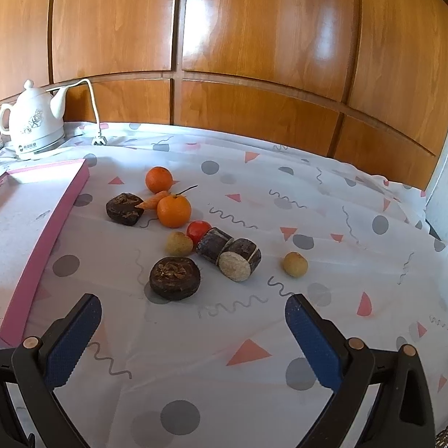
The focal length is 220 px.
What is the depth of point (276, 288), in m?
0.210
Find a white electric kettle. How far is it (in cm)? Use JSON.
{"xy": [36, 123], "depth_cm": 38.5}
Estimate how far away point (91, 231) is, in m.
0.247
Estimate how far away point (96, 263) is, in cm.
21.3
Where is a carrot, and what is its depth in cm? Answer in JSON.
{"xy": [150, 203], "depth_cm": 26.7}
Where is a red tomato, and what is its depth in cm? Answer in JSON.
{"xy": [198, 228], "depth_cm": 24.0}
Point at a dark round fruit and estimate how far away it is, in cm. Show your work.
Location: (174, 277)
Edge pixels: (149, 278), (200, 278)
Apparent size = 200 − 149 = 51 px
Real size ≈ 4.4 cm
Depth = focal length × real size / apparent size = 220 × 4.4 / 51 = 19.0 cm
